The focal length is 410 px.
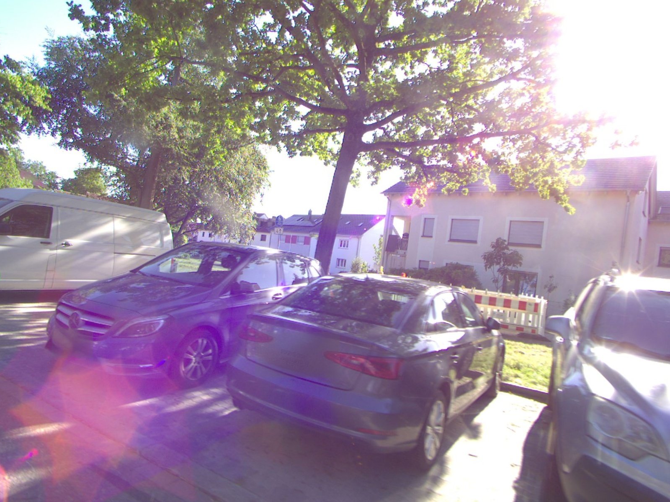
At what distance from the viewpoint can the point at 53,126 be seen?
21.7m

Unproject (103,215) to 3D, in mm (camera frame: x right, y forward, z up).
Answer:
(-4961, 8663, 731)

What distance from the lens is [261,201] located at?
28.5 meters

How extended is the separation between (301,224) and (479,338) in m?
62.7

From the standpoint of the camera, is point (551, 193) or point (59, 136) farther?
point (59, 136)

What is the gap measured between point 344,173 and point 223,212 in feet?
68.3

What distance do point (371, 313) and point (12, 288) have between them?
23.6ft

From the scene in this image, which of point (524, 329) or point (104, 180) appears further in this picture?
point (104, 180)

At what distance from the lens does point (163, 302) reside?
4022mm

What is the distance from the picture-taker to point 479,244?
2643cm

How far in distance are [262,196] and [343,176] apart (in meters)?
19.2

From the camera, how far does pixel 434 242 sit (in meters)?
28.4

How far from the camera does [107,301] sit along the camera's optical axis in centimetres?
406

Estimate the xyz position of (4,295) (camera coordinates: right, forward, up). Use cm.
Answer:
(-657, 792, -84)

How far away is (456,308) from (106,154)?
2144 centimetres

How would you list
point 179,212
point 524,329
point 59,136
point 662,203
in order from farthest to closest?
point 179,212 → point 662,203 → point 59,136 → point 524,329

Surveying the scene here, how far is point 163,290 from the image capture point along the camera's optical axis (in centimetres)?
434

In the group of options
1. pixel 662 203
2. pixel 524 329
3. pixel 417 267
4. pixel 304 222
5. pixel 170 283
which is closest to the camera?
pixel 170 283

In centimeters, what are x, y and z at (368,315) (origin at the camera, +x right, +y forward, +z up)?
(26, 324, -49)

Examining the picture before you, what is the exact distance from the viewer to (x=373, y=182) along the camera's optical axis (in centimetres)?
1626

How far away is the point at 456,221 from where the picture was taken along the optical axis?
27663mm

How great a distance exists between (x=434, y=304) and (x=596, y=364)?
1210mm

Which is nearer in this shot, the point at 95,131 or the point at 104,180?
the point at 95,131
